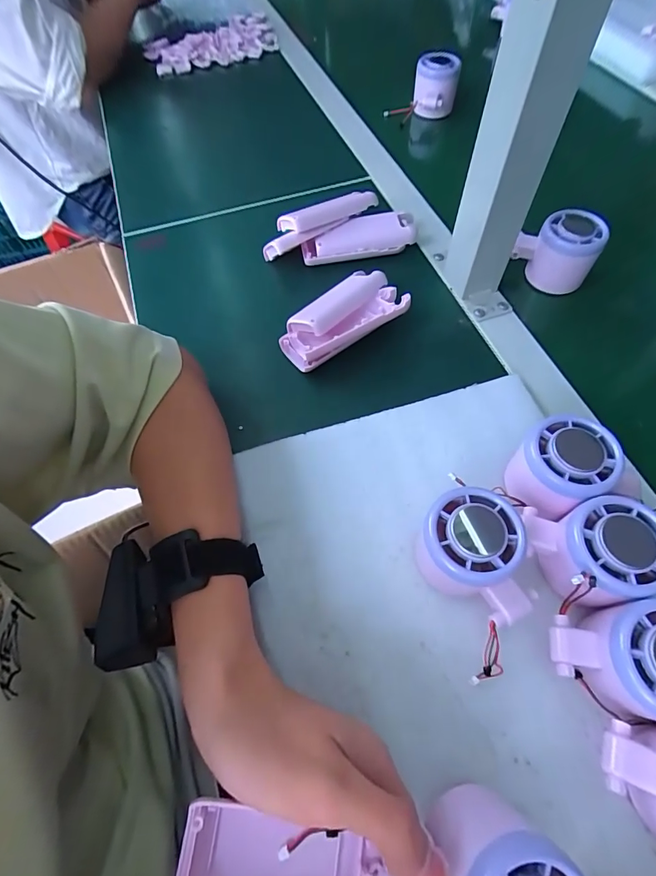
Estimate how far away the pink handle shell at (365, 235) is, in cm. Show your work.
Edges: (301, 246), (416, 229)
Actual span ~ 11.9 cm
Apparent span = sqrt((416 - 301)**2 + (246 - 229)**2) = 116 px
Focal length ~ 430 px
Depth = focal length * actual span / apparent span = 430 * 11.9 / 116 = 44.1 cm
